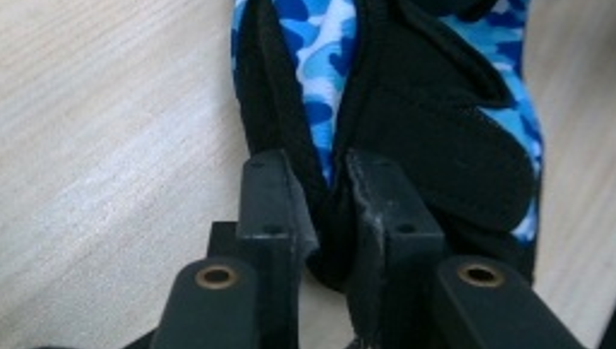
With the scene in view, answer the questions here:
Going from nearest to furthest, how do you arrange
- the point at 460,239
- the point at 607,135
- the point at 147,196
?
the point at 460,239 < the point at 147,196 < the point at 607,135

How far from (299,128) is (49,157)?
0.200 ft

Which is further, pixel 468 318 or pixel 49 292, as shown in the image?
pixel 49 292

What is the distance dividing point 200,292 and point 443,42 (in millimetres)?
85

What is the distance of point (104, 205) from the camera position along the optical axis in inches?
4.53

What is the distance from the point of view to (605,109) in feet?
0.571

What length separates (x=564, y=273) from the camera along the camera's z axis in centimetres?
14.1

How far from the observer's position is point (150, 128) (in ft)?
0.415

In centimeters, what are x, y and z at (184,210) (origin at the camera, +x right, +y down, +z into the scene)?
(-2.9, 0.8, 12.0)

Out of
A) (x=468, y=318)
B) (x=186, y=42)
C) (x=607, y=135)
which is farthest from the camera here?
(x=607, y=135)

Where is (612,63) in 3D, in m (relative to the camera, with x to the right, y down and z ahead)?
(0.105, -0.039, 0.186)

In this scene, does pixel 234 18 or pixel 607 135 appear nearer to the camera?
pixel 234 18

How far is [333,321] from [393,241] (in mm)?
47

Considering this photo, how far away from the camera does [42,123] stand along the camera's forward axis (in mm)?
119

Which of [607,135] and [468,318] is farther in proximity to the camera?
[607,135]

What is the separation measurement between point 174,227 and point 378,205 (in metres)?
0.056

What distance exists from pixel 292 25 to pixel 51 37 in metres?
0.065

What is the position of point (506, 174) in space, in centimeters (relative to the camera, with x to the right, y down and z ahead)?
(3.7, 0.0, 10.0)

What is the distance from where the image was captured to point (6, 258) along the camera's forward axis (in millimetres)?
104

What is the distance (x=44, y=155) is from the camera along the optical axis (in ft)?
0.380

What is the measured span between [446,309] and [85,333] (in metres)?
0.073

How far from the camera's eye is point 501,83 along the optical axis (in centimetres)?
12.2

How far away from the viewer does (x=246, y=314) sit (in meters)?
0.061
